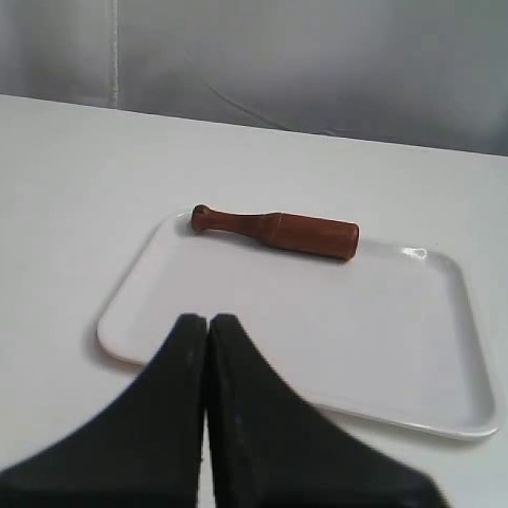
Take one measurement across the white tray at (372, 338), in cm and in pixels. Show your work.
Real size ≈ 26.6 cm
Edges: (131, 272), (485, 354)
Apparent size = √((485 − 131)² + (354 − 272)²) = 363 px
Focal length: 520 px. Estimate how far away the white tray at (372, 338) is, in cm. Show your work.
Depth = focal length × real size ÷ apparent size = 520 × 26.6 ÷ 363 = 38.1 cm
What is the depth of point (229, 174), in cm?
59.0
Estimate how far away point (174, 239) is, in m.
0.472
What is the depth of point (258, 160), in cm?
62.5
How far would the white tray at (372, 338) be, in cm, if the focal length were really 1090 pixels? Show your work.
Depth = focal length × real size ÷ apparent size = 1090 × 26.6 ÷ 363 = 79.9 cm
